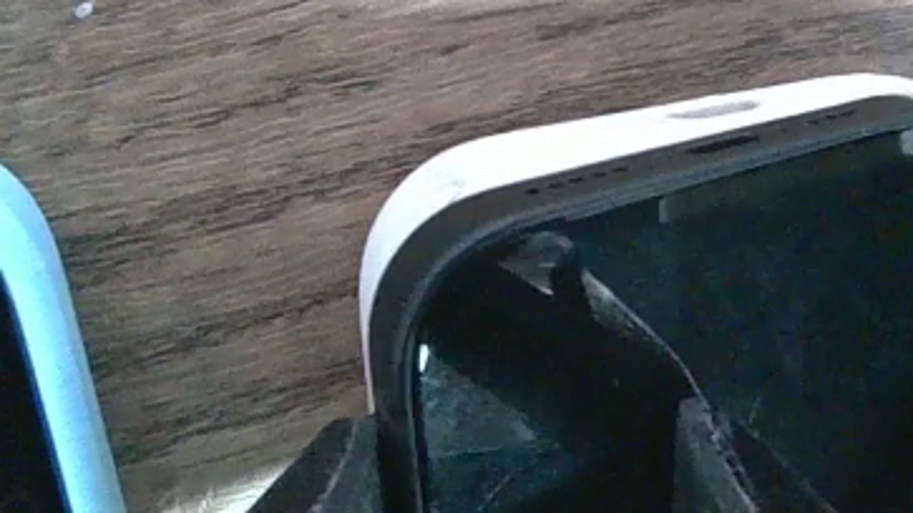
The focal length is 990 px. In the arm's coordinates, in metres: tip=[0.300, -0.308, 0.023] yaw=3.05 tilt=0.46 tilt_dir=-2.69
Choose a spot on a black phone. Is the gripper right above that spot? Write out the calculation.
Black phone: pixel (770, 280)
Where the gripper would land: (534, 473)
Gap right in the picture ≈ 0.025 m
Gap up in the picture ≈ 0.016 m
Picture right, in the arm's axes = (cos(yaw), sin(yaw)) = (cos(3.05), sin(3.05)) = (-0.996, 0.091)
Picture up, in the arm's axes = (-sin(yaw), cos(yaw)) = (-0.091, -0.996)
Move = gap right × picture right + gap up × picture up = 0.025 × (-0.996, 0.091) + 0.016 × (-0.091, -0.996) = (-0.026, -0.014) m
Goal = tip + move = (0.300, -0.308) + (-0.026, -0.014) = (0.274, -0.322) m
Distance to move = √((-0.026)² + (-0.014)²) = 0.030 m
Lined up (within 0.02 m)? 0.030 ≥ 0.02, so no
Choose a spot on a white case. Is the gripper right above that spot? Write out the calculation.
White case: pixel (469, 182)
Where the gripper would land: (534, 473)
Gap right in the picture ≈ -0.005 m
Gap up in the picture ≈ 0.028 m
Picture right, in the arm's axes = (cos(yaw), sin(yaw)) = (cos(3.05), sin(3.05)) = (-0.996, 0.091)
Picture up, in the arm's axes = (-sin(yaw), cos(yaw)) = (-0.091, -0.996)
Move = gap right × picture right + gap up × picture up = -0.005 × (-0.996, 0.091) + 0.028 × (-0.091, -0.996) = (0.002, -0.028) m
Goal = tip + move = (0.300, -0.308) + (0.002, -0.028) = (0.302, -0.336) m
Distance to move = √(0.002² + (-0.028)²) = 0.028 m
Lined up (within 0.02 m)? 0.028 ≥ 0.02, so no
